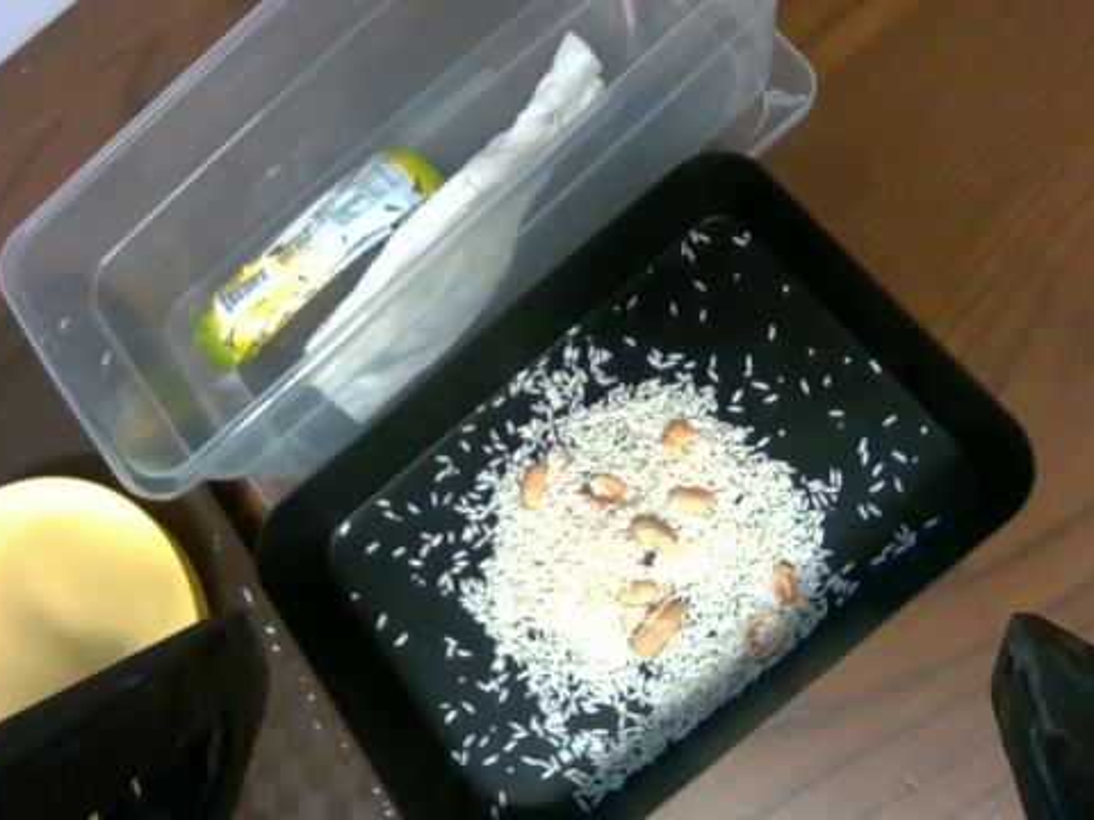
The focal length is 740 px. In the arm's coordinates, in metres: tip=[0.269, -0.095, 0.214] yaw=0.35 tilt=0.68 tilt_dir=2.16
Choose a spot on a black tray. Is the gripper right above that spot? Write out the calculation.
Black tray: pixel (750, 263)
Spot straight below the gripper: (722, 608)
Offset right in the image ≈ 0.017 m
Offset up in the image ≈ 0.150 m
Image right, in the arm's axes = (cos(yaw), sin(yaw)) = (cos(0.35), sin(0.35)) = (0.939, 0.343)
Image up, in the arm's axes = (-sin(yaw), cos(yaw)) = (-0.343, 0.939)
Move = offset right × image right + offset up × image up = 0.017 × (0.939, 0.343) + 0.150 × (-0.343, 0.939) = (-0.035, 0.147) m
Target = tip + move = (0.269, -0.095) + (-0.035, 0.147) = (0.234, 0.052) m
Length of the move = √((-0.035)² + 0.147²) = 0.151 m
Lined up (within 0.02 m)? 0.151 ≥ 0.02, so no
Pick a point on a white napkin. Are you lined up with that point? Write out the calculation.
White napkin: pixel (411, 329)
Spot straight below the gripper: (722, 608)
Offset right in the image ≈ -0.120 m
Offset up in the image ≈ 0.111 m
Image right, in the arm's axes = (cos(yaw), sin(yaw)) = (cos(0.35), sin(0.35)) = (0.939, 0.343)
Image up, in the arm's axes = (-sin(yaw), cos(yaw)) = (-0.343, 0.939)
Move = offset right × image right + offset up × image up = -0.120 × (0.939, 0.343) + 0.111 × (-0.343, 0.939) = (-0.151, 0.063) m
Target = tip + move = (0.269, -0.095) + (-0.151, 0.063) = (0.118, -0.032) m
Length of the move = √((-0.151)² + 0.063²) = 0.164 m
Lined up (within 0.02 m)? 0.164 ≥ 0.02, so no
